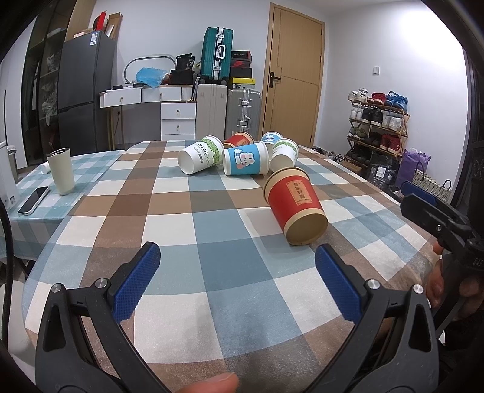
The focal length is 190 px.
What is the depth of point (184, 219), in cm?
24.6
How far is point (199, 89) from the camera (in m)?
1.60
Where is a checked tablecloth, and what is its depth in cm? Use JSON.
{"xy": [181, 217], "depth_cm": 25.0}
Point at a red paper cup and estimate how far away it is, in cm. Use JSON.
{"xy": [295, 205], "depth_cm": 20.4}
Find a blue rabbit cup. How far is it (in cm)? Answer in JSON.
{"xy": [246, 159], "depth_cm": 36.4}
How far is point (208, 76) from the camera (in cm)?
160.5
